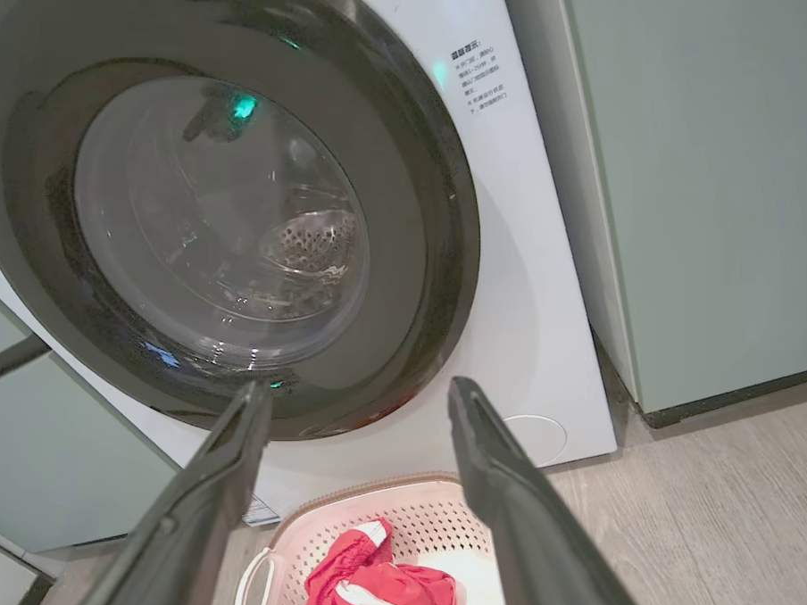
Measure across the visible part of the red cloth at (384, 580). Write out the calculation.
Physical size ≈ 17.7 cm
Opposite edges: (305, 580), (453, 580)
Apparent size = 453 - 305 = 148 px
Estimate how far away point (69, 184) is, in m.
0.421
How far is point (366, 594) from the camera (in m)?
0.461
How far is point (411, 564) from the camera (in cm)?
59.1
